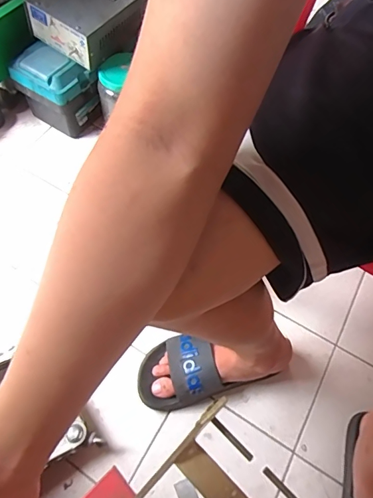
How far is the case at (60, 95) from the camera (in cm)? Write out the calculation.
Opposite edges: (11, 64), (99, 116)
Actual size: about 24.1 cm
Apparent size = sqrt((99 - 11)^2 + (116 - 64)^2) = 102 px
Focal length: about 410 px
Depth = focal length * actual size / apparent size = 410 * 24.1 / 102 = 96.9 cm
